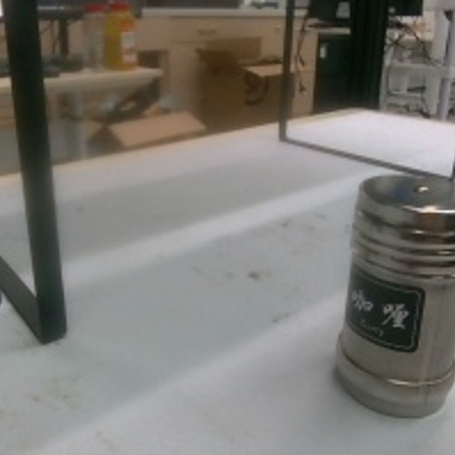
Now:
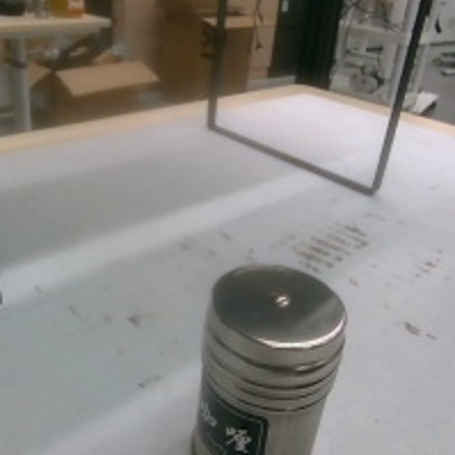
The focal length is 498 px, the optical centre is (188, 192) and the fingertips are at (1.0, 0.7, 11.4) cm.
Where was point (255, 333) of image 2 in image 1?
[408, 205]
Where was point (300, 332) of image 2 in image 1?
[447, 205]
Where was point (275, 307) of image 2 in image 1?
[419, 193]
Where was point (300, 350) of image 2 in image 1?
[451, 216]
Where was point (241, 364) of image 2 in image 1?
[396, 235]
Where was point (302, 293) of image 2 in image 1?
[439, 185]
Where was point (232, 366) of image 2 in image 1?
[387, 241]
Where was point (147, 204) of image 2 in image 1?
[240, 196]
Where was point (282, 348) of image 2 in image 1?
[435, 214]
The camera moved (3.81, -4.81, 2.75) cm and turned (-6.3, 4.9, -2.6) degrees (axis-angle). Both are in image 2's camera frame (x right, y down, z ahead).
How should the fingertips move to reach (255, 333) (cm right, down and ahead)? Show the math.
Match in image 1: (408, 205)
Lens distortion: small
With the camera's turn undone = (408, 205) rotated by (6.3, -4.9, 2.6) degrees = (360, 159)
Disparity in y = 159 - 333 = -174 px
Pixels from centre = 159 - 192 = -33 px
Depth = (focal length * move down - pixels from centre * move ahead) / disparity = (498 * (-4.81) - (-33) * 2.75) / (-174) = (-2395.38 - (-90.75)) / (-174) = -2304.63 / (-174) = 13.2 cm
Right of the camera = (x - centre x) * depth / focal length = (255 - 188) * 13.2 / 498 = 1.8 cm
Down from the camera = (y - centre y) * depth / focal length = (333 - 192) * 13.2 / 498 = 3.7 cm
From the fingertips = (right, down, depth) - fingertips = (1.8, 3.7, 13.2) - (1.0, 0.7, 11.4) = (0.8, 3.0, 1.8) cm
Between the fingers? no
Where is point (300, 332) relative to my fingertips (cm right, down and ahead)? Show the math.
Match in image 1: (447, 205)
Lens distortion: small
With the camera's turn undone = (447, 205) rotated by (6.3, -4.9, 2.6) degrees = (396, 161)
Disparity in y = 161 - 332 = -171 px
Pixels from centre = 161 - 192 = -31 px
Depth = (focal length * move down - pixels from centre * move ahead) / disparity = (498 * (-4.81) - (-31) * 2.75) / (-171) = (-2395.38 - (-85.25)) / (-171) = -2310.13 / (-171) = 13.5 cm
Right of the camera = (x - centre x) * depth / focal length = (300 - 188) * 13.5 / 498 = 3.0 cm
Down from the camera = (y - centre y) * depth / focal length = (332 - 192) * 13.5 / 498 = 3.8 cm
From the fingertips = (right, down, depth) - fingertips = (3.0, 3.8, 13.5) - (1.0, 0.7, 11.4) = (2.0, 3.1, 2.1) cm
Between the fingers? no
